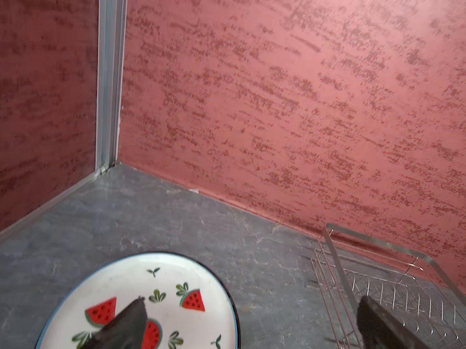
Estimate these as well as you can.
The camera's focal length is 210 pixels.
In the pointing direction, the distance still to close between the jaws and the plate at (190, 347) is 9 centimeters.
To be in line with the plate, the fingertips should slide 7 centimeters to the left.
To bring the jaws onto the plate vertically in the wrist view, the gripper should travel 19 centimeters down.
